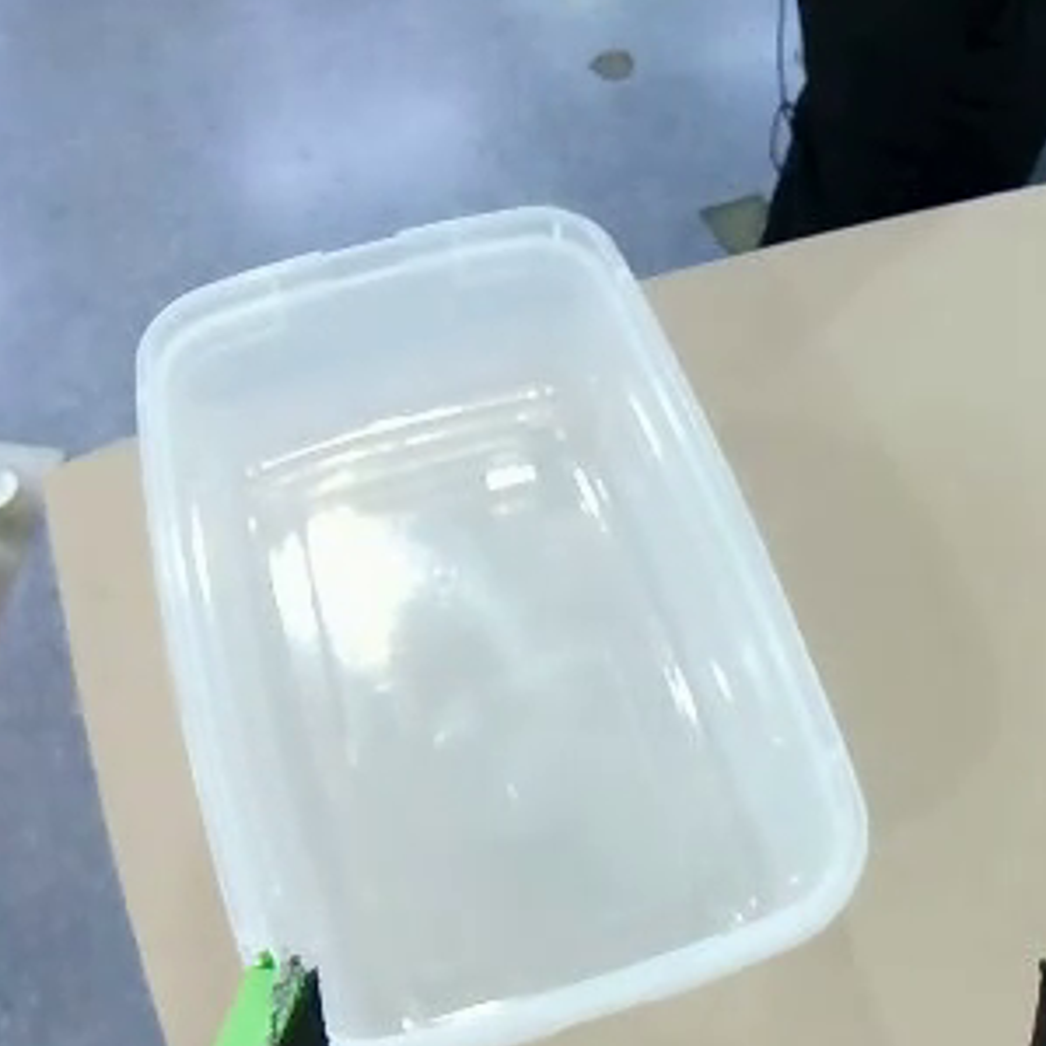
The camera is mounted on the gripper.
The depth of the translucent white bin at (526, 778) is 52.8 cm.
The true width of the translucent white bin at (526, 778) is 21.3 cm.
